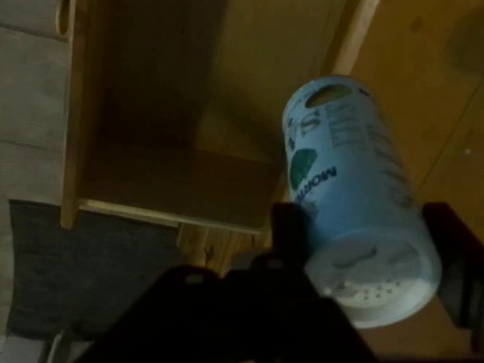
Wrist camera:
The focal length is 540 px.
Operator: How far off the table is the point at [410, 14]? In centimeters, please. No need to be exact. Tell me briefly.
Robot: Its height is 0 cm.
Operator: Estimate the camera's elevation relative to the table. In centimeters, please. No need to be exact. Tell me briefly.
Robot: The camera is at 28 cm.
